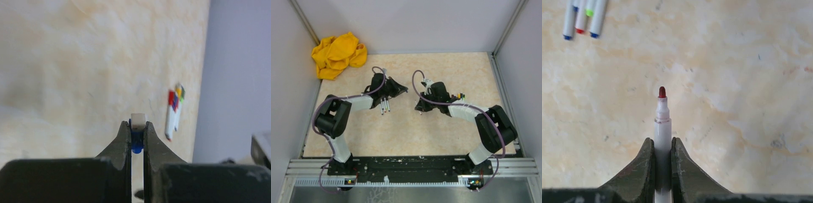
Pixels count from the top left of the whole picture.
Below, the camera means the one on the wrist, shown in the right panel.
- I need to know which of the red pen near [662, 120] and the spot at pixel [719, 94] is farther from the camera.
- the spot at pixel [719, 94]
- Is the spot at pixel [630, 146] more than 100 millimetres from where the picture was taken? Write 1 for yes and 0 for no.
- 1
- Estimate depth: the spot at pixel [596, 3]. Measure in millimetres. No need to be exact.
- about 245 millimetres
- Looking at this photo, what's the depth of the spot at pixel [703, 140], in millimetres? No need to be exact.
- about 202 millimetres
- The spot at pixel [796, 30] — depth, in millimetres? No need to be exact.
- about 167 millimetres
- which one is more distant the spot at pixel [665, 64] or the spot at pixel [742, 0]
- the spot at pixel [665, 64]
